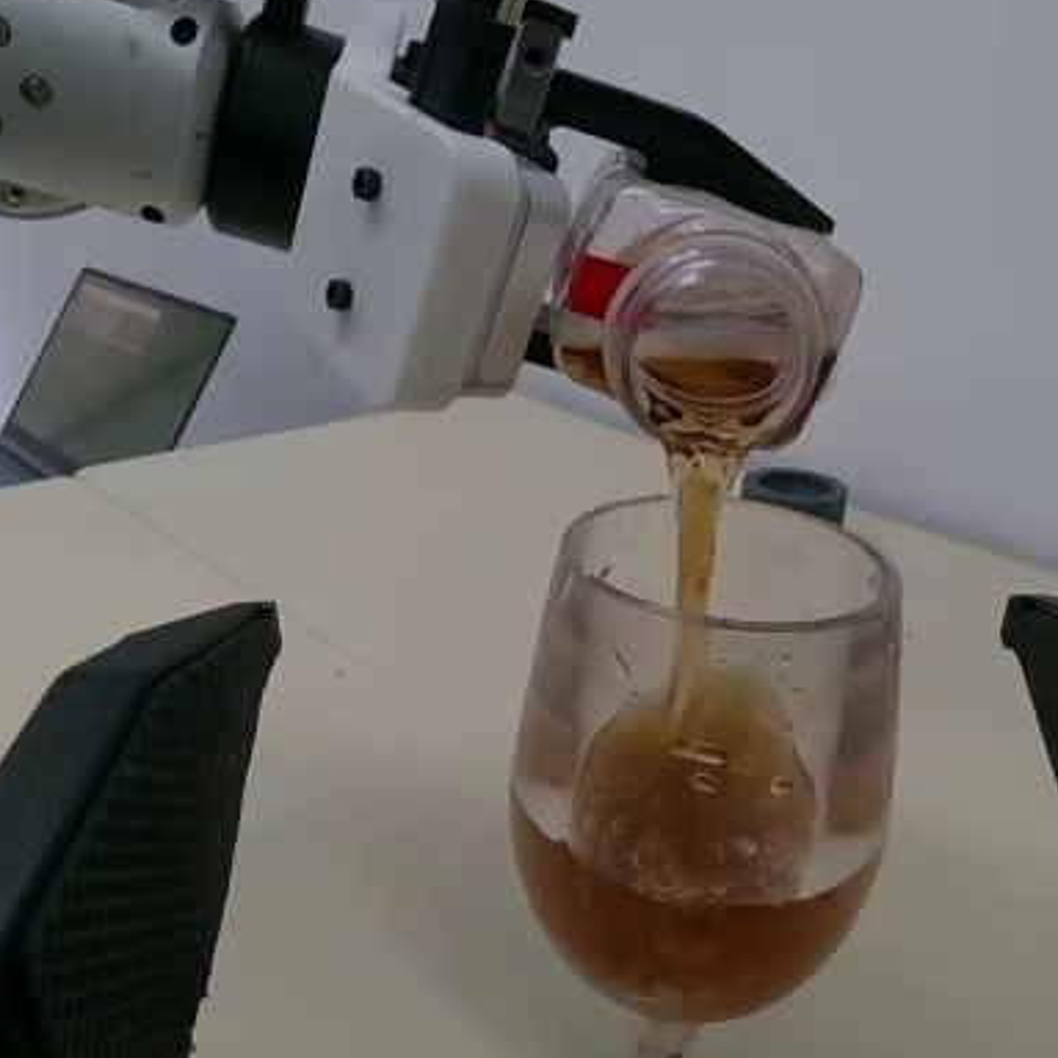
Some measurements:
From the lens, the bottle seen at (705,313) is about 180 mm away.
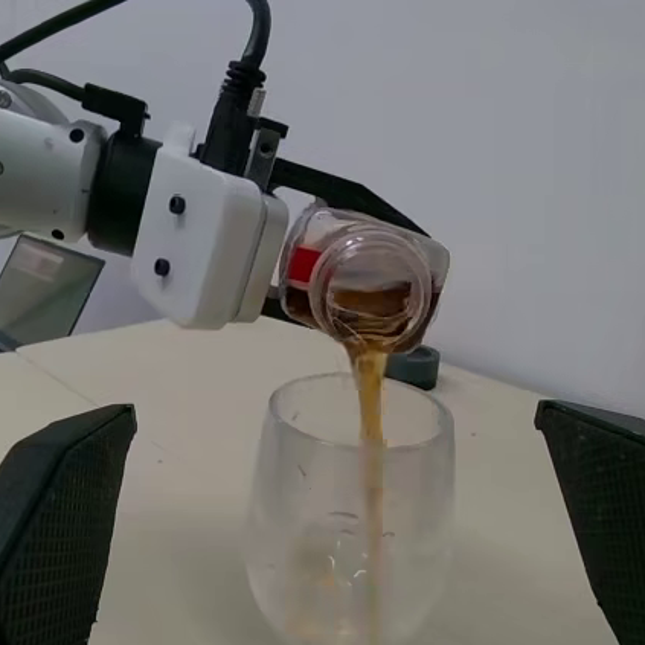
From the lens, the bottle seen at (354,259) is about 173 mm away.
